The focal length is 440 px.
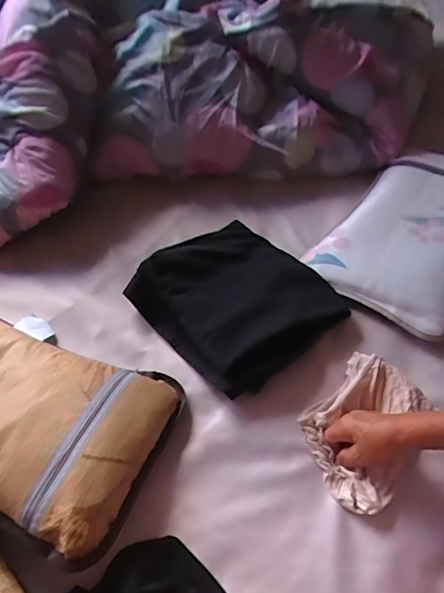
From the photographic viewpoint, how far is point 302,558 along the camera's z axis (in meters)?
0.487

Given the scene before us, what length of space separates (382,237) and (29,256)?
2.092ft

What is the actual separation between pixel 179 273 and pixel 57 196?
0.942ft

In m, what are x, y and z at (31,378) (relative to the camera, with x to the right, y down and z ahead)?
(-0.243, 0.105, 0.561)

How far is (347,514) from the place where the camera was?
0.521 meters

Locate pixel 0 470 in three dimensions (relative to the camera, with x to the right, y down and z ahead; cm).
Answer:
(-23.6, 18.6, 46.9)

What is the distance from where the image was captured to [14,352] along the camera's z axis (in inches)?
23.62

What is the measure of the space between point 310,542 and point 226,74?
81.3 cm

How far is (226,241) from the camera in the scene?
76.6cm

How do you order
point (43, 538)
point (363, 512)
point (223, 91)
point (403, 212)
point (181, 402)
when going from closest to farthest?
point (43, 538), point (363, 512), point (181, 402), point (403, 212), point (223, 91)

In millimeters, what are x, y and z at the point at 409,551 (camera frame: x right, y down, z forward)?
(212, 289, 499)

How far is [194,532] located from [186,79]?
0.786 meters

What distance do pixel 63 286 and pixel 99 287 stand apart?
0.207 ft

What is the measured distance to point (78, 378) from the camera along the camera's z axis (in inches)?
22.32

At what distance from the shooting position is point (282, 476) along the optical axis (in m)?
0.555

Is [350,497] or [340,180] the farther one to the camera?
[340,180]

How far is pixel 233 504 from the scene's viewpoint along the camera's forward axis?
1.749ft

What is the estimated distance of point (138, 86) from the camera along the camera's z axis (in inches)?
33.13

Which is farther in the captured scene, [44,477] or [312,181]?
[312,181]

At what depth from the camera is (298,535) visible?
1.655 ft

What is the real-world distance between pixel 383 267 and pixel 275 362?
0.879 feet

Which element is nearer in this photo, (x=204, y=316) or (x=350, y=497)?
(x=350, y=497)

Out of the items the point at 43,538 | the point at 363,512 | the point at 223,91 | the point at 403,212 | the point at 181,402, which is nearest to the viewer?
the point at 43,538
